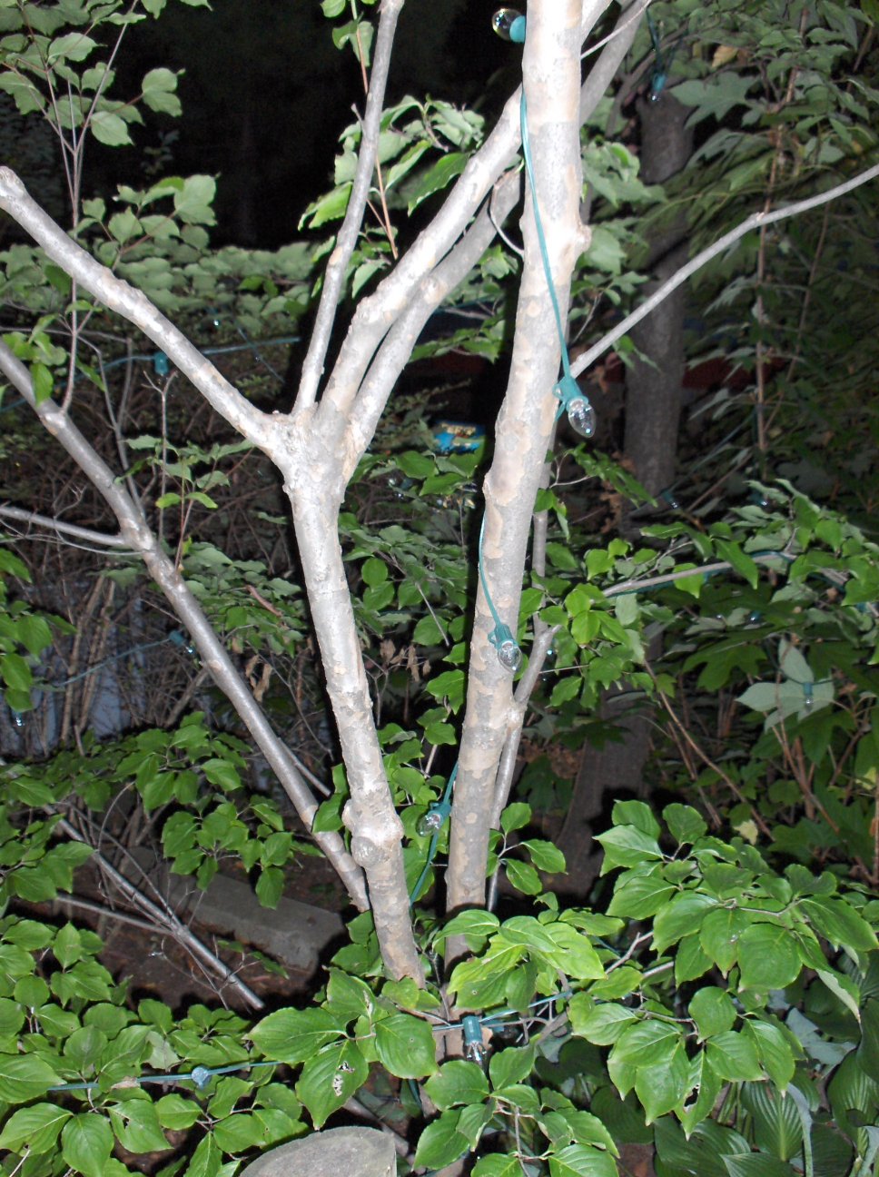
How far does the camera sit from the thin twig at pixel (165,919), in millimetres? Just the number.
1729

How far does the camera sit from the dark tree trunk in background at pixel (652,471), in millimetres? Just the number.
2703

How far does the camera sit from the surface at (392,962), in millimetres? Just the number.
1310

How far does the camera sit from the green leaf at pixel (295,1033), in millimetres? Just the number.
1126

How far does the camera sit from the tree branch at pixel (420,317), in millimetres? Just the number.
1106

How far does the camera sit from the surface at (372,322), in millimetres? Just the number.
1068

